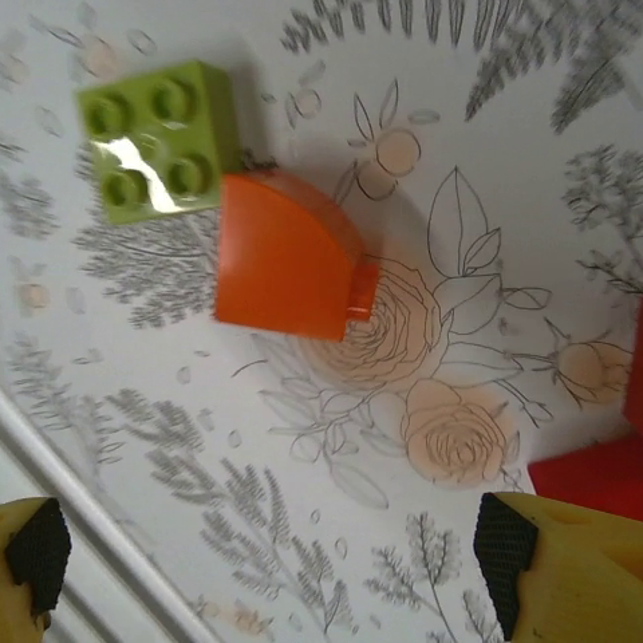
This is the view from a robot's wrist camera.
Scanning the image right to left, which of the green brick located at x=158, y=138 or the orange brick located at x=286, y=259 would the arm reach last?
the green brick
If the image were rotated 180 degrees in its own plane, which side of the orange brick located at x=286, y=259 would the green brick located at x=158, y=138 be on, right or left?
right
